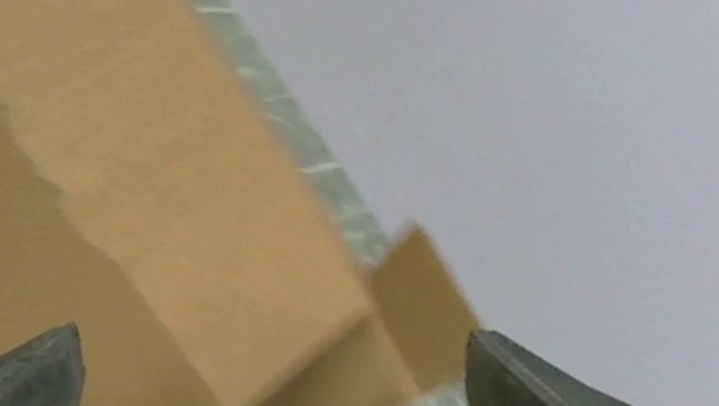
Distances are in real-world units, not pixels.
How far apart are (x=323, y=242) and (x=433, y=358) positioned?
6.9 cm

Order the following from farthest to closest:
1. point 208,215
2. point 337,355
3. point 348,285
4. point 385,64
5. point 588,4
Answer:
1. point 385,64
2. point 588,4
3. point 337,355
4. point 348,285
5. point 208,215

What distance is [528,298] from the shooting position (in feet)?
1.924

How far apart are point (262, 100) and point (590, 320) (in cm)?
30.8

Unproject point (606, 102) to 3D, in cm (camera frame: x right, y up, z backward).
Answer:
(15.6, 6.3, -48.0)

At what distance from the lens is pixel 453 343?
268mm

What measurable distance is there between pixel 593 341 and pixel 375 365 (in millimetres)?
332

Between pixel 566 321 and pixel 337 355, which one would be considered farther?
pixel 566 321

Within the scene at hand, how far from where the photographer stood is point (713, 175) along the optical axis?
46.5 centimetres

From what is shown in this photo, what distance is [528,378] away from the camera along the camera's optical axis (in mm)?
111

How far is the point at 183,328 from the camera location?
0.210 meters

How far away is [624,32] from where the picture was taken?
0.452 metres

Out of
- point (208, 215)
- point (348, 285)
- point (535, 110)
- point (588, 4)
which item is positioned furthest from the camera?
point (535, 110)

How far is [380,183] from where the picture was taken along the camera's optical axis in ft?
2.002

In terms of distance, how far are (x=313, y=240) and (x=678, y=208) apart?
1.073 ft

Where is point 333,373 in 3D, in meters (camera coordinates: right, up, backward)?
(-0.011, -0.071, -0.295)

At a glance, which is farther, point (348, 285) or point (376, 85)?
point (376, 85)

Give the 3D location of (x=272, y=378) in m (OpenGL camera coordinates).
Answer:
(-0.027, -0.055, -0.221)

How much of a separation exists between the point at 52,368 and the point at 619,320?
49.7 centimetres

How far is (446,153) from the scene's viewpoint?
0.565 metres

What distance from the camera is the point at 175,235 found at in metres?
0.216

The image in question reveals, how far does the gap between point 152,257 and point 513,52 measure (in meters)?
0.350

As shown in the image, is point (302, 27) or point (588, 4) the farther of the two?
point (302, 27)
